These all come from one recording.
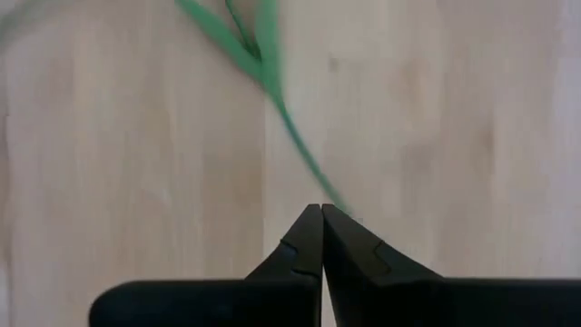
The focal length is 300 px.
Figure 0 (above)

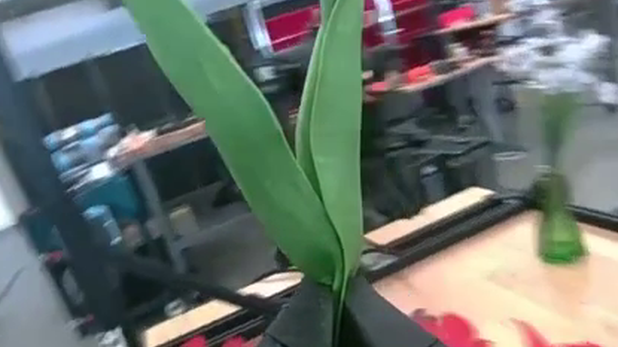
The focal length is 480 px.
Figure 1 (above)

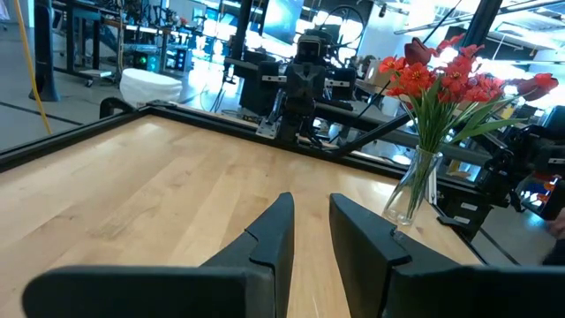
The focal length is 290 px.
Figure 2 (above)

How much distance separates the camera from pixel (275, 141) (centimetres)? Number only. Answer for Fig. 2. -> 76
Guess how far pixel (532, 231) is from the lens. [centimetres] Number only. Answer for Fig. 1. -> 81
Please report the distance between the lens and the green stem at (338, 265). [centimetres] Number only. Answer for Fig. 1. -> 10
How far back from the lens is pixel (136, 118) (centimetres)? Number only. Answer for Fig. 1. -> 441
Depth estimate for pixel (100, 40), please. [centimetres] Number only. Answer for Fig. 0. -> 21
